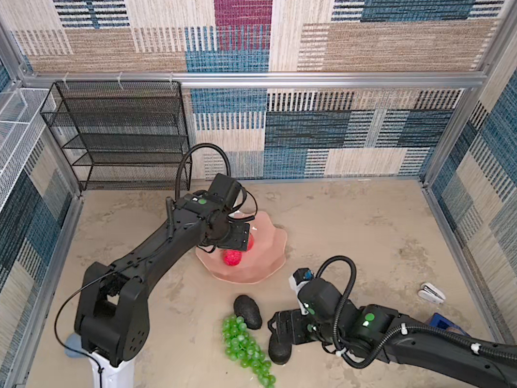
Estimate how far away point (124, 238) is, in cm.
110.1
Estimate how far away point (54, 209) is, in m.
1.14
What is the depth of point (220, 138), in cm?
114.6
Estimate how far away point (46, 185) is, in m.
1.10
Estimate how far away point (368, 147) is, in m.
1.19
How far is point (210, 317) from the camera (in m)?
0.93
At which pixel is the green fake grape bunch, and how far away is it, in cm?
(239, 345), 84.2 cm
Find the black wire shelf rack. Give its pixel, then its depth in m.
(110, 135), 1.124 m
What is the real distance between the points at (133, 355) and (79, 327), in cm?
8.8
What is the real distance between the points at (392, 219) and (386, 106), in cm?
33.5
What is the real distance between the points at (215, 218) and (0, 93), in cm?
66.1
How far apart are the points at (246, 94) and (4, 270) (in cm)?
76.7
